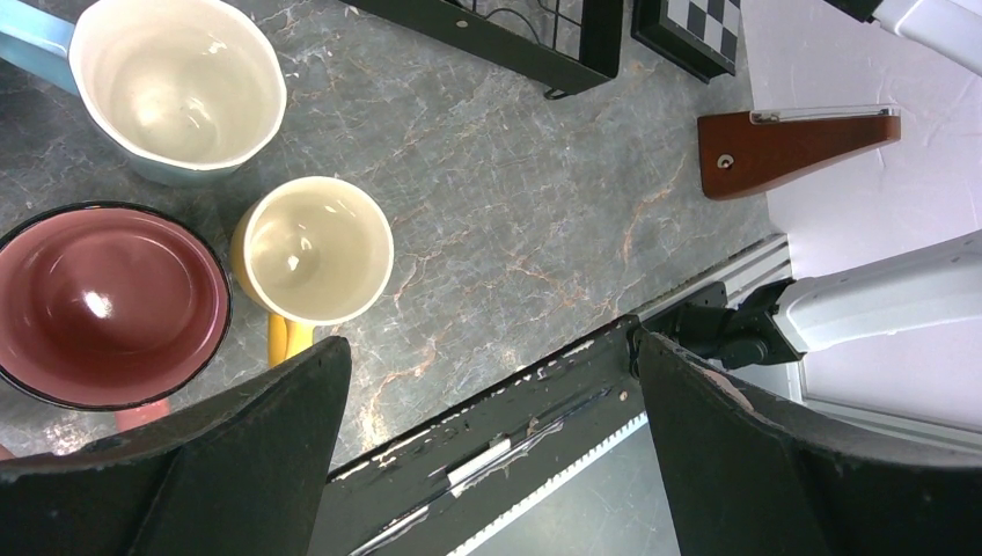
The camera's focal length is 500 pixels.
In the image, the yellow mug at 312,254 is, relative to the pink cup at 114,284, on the right.
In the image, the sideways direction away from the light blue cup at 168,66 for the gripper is right.
